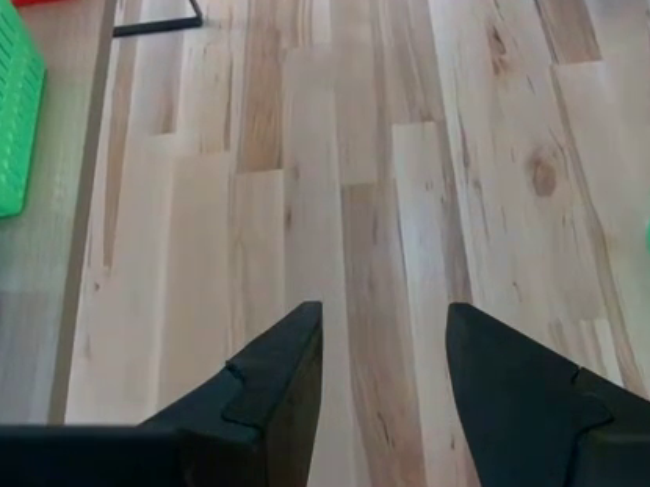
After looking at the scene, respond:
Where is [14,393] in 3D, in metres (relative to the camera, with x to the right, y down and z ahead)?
(-0.129, 0.063, 0.216)

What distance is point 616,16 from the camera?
0.416 meters

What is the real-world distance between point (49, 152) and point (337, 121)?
22.3cm

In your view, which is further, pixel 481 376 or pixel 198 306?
pixel 198 306

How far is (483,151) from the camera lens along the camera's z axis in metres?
0.389

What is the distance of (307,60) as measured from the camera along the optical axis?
1.446ft

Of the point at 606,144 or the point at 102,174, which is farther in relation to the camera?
the point at 102,174

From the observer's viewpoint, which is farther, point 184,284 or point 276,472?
point 184,284

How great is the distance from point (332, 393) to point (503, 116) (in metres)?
0.251

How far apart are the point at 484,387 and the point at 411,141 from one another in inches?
13.26

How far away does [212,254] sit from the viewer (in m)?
0.389

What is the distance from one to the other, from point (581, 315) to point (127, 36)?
0.454 metres

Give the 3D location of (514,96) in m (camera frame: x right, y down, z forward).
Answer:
(0.154, -0.119, 0.402)

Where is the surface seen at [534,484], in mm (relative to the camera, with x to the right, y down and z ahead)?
(29, 33, 68)

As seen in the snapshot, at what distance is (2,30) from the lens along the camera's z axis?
0.231m

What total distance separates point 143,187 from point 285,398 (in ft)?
1.263

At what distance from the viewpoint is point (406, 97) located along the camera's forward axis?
41.5 centimetres

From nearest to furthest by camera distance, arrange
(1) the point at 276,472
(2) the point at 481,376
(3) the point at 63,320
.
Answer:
(1) the point at 276,472 < (2) the point at 481,376 < (3) the point at 63,320

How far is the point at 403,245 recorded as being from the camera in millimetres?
372

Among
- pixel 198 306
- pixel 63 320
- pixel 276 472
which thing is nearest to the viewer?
pixel 276 472

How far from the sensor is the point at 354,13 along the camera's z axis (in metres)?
0.452

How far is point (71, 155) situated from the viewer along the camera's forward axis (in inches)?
10.07

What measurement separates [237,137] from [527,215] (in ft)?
0.781
